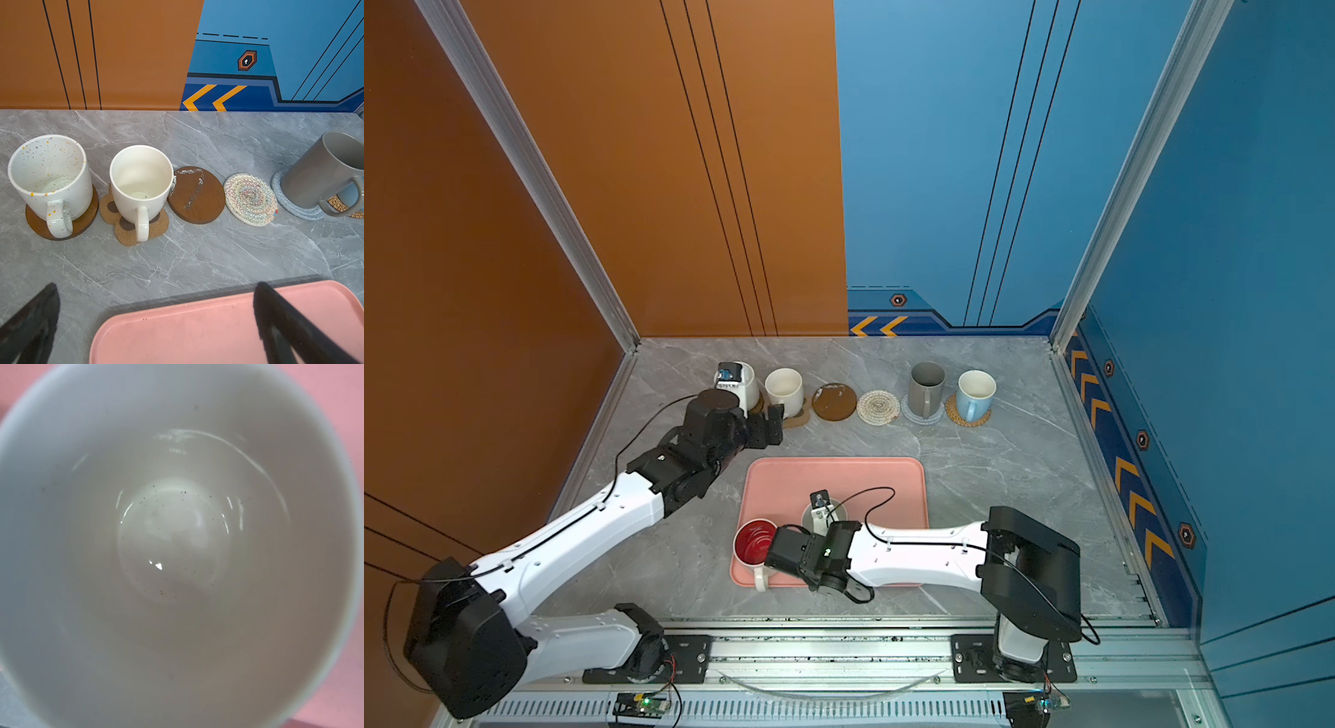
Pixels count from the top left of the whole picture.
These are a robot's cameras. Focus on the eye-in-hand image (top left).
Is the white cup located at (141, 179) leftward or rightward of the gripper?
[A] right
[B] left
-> [B]
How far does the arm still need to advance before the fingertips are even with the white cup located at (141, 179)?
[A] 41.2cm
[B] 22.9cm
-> [B]
